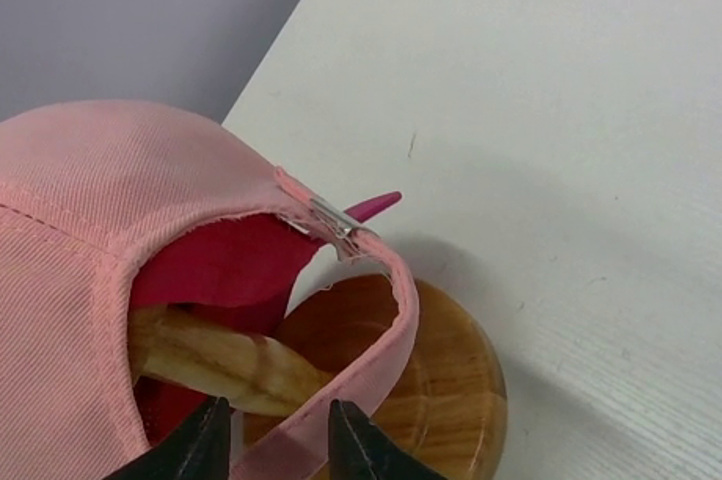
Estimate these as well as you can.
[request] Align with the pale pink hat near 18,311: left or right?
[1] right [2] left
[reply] 2
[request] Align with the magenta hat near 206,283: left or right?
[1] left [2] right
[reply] 1
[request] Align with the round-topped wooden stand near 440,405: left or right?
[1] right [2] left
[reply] 1
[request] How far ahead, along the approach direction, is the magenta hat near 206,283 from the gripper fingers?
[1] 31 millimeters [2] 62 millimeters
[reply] 1
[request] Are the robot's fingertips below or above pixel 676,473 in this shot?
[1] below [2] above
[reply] 2
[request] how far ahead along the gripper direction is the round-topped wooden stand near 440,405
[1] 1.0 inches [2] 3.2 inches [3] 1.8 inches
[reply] 2
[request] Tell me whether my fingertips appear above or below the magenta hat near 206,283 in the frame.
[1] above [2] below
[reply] 2
